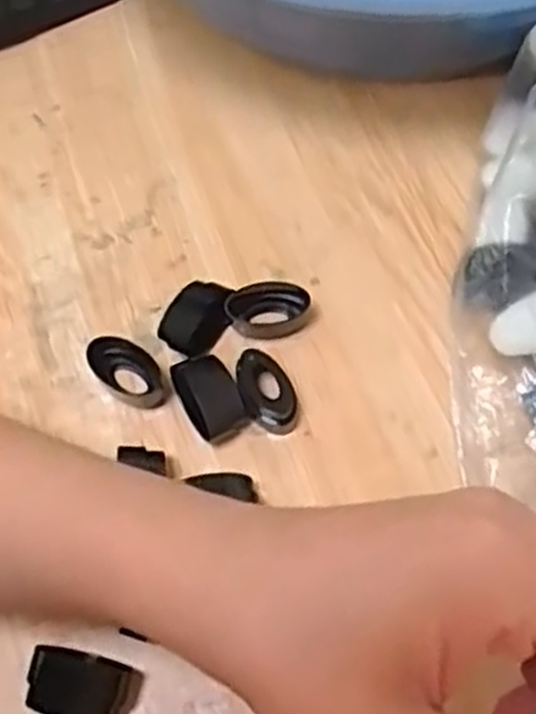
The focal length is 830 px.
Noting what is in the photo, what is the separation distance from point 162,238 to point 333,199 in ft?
0.266

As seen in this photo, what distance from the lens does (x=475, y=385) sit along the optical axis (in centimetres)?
33.0

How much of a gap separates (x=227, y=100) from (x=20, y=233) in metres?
0.121

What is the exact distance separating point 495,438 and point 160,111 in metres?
0.224

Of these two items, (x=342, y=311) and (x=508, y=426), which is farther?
(x=342, y=311)

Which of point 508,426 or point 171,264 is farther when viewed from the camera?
point 171,264

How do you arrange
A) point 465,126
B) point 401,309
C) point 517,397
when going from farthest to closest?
point 465,126 > point 401,309 > point 517,397

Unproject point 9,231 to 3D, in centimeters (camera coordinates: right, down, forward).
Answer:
(-11.9, -5.9, 38.0)

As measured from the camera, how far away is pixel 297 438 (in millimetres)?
337

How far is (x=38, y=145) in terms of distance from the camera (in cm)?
40.0

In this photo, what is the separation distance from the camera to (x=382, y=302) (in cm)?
35.8

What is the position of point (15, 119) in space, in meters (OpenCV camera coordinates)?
(-0.127, -0.120, 0.409)

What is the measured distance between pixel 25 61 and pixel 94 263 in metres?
0.138

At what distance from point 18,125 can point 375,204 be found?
0.597 feet

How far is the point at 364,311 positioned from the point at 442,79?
13.7 cm

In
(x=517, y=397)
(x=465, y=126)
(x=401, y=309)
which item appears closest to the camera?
(x=517, y=397)

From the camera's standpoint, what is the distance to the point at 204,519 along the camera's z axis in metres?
0.223

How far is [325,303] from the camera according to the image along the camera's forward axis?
36.2cm

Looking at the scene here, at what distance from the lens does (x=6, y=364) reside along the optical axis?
350 millimetres

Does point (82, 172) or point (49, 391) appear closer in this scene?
point (49, 391)

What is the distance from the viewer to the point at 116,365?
34.8 centimetres

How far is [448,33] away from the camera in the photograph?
355 millimetres

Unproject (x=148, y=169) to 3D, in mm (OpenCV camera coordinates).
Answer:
(-57, -90, 389)
